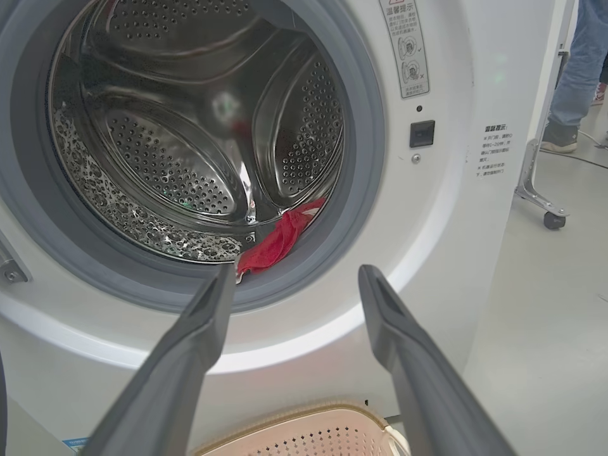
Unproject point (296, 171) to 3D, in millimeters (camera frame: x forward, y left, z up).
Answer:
(668, 15, 120)

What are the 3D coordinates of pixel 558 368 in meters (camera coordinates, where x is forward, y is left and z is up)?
(0.662, -0.570, -0.316)

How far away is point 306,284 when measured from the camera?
351mm

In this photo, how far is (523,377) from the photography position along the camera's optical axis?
2.086 feet

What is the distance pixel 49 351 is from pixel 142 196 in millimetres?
369

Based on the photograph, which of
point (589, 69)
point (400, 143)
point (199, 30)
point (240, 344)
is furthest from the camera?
point (589, 69)

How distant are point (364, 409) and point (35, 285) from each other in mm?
400

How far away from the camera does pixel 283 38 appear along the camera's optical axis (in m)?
0.53

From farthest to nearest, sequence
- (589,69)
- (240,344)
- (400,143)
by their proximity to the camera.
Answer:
(589,69) > (240,344) > (400,143)

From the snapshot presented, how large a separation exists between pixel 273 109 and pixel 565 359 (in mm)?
856

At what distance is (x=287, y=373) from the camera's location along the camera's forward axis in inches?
15.67

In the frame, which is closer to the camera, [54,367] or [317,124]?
[54,367]

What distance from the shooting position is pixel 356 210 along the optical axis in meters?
0.31

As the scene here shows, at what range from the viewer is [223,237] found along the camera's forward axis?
0.67m

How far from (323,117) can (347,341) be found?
1.420ft

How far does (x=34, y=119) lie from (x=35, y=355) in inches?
10.05

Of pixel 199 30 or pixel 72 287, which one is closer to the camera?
pixel 72 287

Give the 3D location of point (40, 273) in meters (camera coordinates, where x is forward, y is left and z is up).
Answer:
(0.296, 0.261, -0.045)

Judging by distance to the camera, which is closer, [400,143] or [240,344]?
[400,143]

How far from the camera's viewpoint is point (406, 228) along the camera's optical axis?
0.32 m

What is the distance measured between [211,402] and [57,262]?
0.24 m

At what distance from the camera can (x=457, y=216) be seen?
0.32 m

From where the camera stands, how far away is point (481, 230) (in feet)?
1.06
